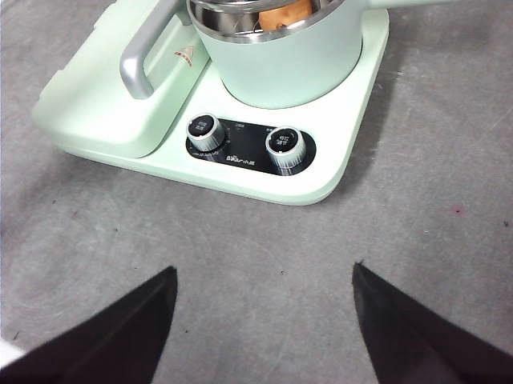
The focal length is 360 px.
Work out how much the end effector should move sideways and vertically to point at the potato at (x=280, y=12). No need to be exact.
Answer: Right: 1 centimeter and up: 10 centimeters
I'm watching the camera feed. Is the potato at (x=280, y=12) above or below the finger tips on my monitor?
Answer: Above
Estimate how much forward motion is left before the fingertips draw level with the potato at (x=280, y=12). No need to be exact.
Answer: 21 centimeters
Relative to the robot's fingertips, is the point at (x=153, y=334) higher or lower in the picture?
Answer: Lower
